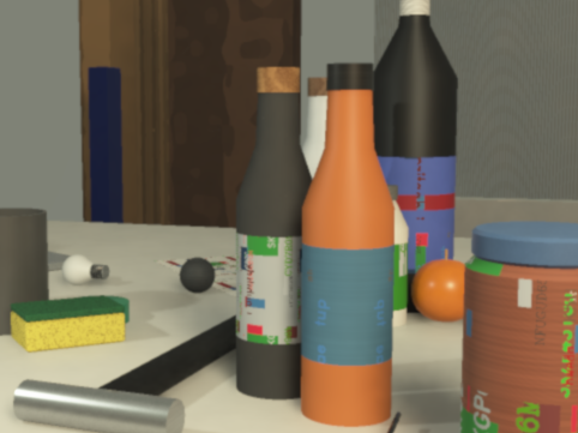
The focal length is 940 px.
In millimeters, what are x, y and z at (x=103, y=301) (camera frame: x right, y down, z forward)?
(-166, 76, 830)

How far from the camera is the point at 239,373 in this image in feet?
2.212

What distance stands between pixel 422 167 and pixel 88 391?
0.461 m

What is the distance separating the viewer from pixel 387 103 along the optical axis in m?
0.934

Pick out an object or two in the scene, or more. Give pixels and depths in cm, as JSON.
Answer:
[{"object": "bottle", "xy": [271, 244], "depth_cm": 64.6}, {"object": "hammer", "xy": [118, 398], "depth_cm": 57.4}, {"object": "sponge", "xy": [67, 323], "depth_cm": 78.7}, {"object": "mug", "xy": [0, 265], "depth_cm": 82.5}]

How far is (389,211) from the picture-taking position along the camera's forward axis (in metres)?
0.603

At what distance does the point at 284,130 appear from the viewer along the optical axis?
2.141 ft

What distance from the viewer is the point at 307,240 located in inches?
23.95

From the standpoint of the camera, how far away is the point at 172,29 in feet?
7.834

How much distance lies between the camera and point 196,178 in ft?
7.918

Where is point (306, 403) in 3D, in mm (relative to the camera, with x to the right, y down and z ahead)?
(11, 123, 621)

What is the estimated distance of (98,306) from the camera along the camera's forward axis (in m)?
0.809

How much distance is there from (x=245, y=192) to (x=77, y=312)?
0.224 m
